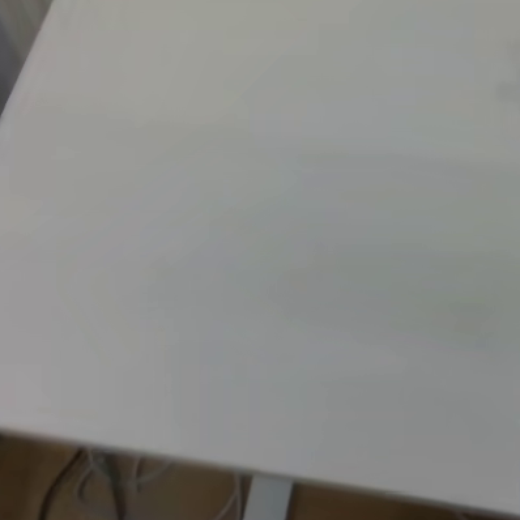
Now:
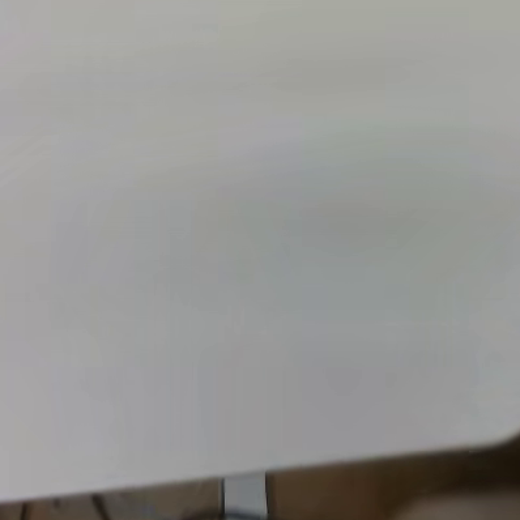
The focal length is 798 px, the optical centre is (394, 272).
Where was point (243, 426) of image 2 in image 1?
[310, 433]
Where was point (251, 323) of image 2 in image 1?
[342, 341]
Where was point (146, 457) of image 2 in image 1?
[215, 437]
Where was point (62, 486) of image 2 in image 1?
[133, 441]
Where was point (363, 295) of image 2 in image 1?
[452, 344]
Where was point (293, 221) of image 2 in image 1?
[404, 260]
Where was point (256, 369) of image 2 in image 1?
[336, 384]
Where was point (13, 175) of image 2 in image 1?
[171, 158]
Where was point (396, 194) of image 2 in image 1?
[506, 260]
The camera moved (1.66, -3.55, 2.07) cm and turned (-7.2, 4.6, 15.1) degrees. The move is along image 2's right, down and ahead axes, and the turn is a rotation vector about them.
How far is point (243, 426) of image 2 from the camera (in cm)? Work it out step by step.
Match in image 1: (310, 433)
Lens distortion: small
Corrected for the turn = (310, 433) rotated by (7.2, -4.6, -15.1) degrees = (279, 357)
Disparity in y = 357 - 426 = -69 px
Pixels from centre = 357 - 272 = 85 px
Depth = (focal length * move down - pixels from centre * move ahead) / disparity = (798 * (-3.55) - 85 * 2.07) / (-69) = (-2832.9 - 175.95) / (-69) = -3008.85 / (-69) = 43.6 cm
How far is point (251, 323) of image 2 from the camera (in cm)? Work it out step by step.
Match in image 1: (342, 341)
Lens distortion: small
Corrected for the turn = (342, 341) rotated by (7.2, -4.6, -15.1) degrees = (285, 261)
Disparity in y = 261 - 323 = -62 px
Pixels from centre = 261 - 272 = -11 px
Depth = (focal length * move down - pixels from centre * move ahead) / disparity = (798 * (-3.55) - (-11) * 2.07) / (-62) = (-2832.9 - (-22.77)) / (-62) = -2810.13 / (-62) = 45.3 cm
